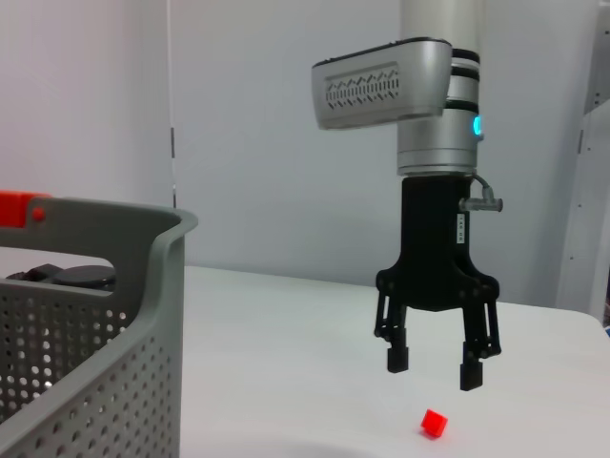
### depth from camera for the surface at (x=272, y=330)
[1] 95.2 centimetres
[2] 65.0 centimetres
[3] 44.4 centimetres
[2] 65.0 centimetres

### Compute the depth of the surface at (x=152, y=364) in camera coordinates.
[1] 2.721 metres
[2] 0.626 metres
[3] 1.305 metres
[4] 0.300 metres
[4] 0.300 metres

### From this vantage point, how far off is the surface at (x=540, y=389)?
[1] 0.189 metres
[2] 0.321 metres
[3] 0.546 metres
[3] 0.546 metres

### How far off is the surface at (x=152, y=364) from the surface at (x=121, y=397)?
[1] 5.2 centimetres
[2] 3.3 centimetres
[2] 3.3 centimetres

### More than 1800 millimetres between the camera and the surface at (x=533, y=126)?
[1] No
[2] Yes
[1] No

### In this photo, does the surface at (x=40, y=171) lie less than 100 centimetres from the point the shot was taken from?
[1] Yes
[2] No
[1] Yes

